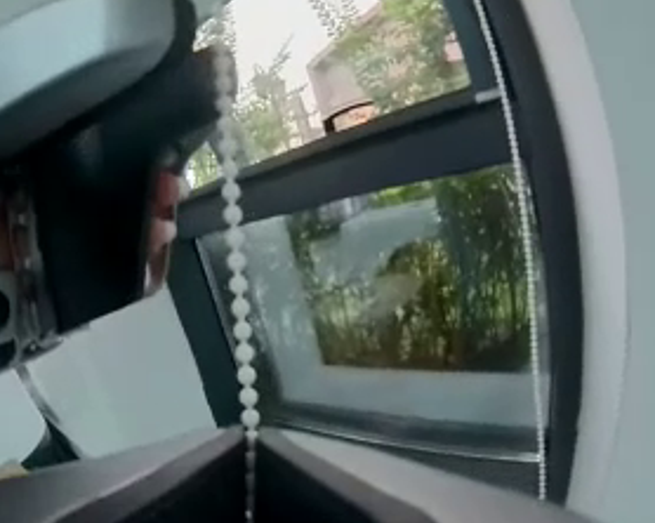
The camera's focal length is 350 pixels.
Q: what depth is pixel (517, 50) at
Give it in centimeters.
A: about 33.3 centimeters
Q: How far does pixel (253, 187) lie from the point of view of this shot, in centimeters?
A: about 61.3 centimeters
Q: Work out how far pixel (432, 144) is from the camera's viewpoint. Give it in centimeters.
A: about 45.2 centimeters
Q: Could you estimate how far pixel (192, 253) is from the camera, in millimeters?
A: about 823 millimeters
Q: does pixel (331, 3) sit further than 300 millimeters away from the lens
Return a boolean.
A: true
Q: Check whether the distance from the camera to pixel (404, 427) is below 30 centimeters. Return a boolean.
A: false
